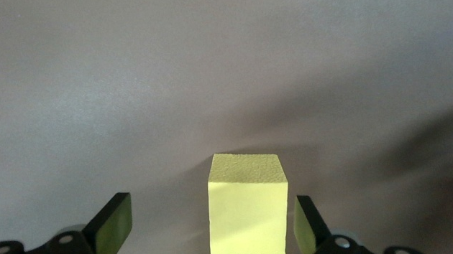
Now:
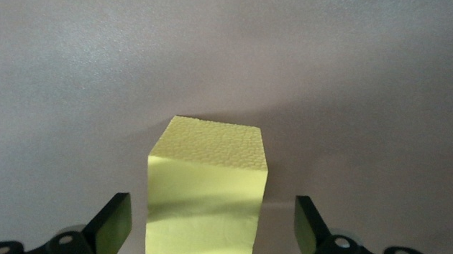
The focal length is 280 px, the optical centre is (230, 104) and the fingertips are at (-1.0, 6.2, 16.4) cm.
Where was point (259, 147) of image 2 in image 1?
[279, 168]
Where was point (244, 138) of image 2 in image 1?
[267, 163]
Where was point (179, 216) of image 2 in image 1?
[231, 222]
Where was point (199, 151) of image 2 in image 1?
[239, 175]
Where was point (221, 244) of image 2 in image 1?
[262, 240]
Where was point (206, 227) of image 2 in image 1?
[250, 229]
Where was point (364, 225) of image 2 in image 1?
[366, 227]
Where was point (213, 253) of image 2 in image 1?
[258, 247]
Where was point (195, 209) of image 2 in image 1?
[241, 216]
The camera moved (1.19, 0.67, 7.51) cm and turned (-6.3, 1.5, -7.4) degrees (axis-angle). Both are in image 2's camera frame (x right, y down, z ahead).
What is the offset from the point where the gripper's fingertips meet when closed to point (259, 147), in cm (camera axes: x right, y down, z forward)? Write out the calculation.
Same point in image 1: (279, 168)
Lens distortion: small
Without the rotation = (279, 168) rotated by (6.3, -1.5, 7.4) degrees = (264, 141)
Shift in y = 141 - 147 = -6 px, too small to triangulate
Depth by eye ≈ 16.5 cm
Right of the camera = (x - centre x) × depth / focal length = (259 - 230) × 16.5 / 280 = 1.7 cm
Down from the camera = (y - centre y) × depth / focal length = (147 - 104) × 16.5 / 280 = 2.5 cm
Offset = (right, down, depth) - fingertips = (1.7, 2.5, 16.5) - (-1.0, 6.2, 16.4) = (2.7, -3.7, 0.1) cm
Between the fingers? no
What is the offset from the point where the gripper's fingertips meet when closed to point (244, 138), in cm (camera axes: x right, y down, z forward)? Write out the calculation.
Same point in image 1: (267, 163)
Lens distortion: small
Without the rotation = (267, 163) rotated by (6.3, -1.5, 7.4) degrees = (253, 135)
Shift in x = 253 - 244 = 9 px, too small to triangulate
Depth by eye ≈ 17.3 cm
Right of the camera = (x - centre x) × depth / focal length = (244 - 230) × 17.3 / 280 = 0.9 cm
Down from the camera = (y - centre y) × depth / focal length = (138 - 104) × 17.3 / 280 = 2.1 cm
Offset = (right, down, depth) - fingertips = (0.9, 2.1, 17.3) - (-1.0, 6.2, 16.4) = (1.9, -4.1, 0.9) cm
Between the fingers? no
